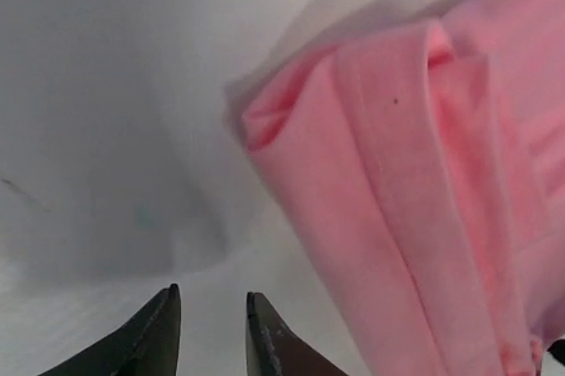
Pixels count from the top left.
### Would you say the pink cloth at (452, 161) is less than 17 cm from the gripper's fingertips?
Yep.

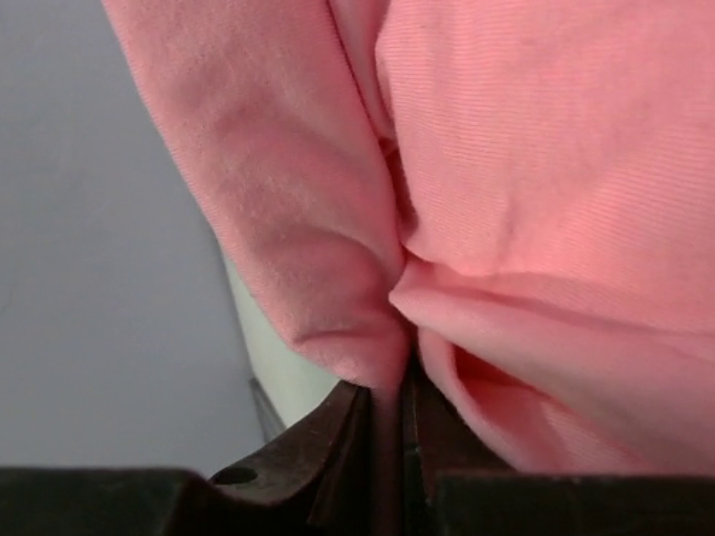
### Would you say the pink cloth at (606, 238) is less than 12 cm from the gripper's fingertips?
Yep.

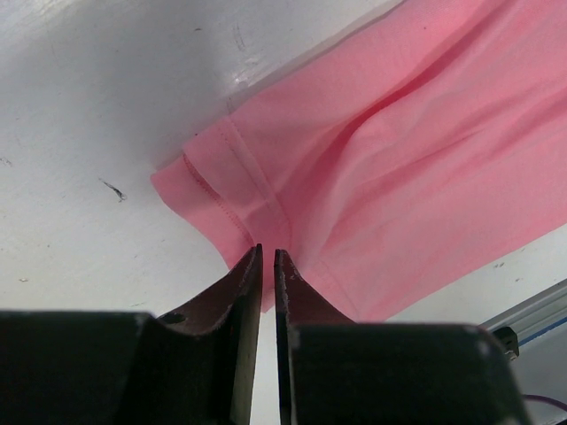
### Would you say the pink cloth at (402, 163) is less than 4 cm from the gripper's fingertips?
Nope.

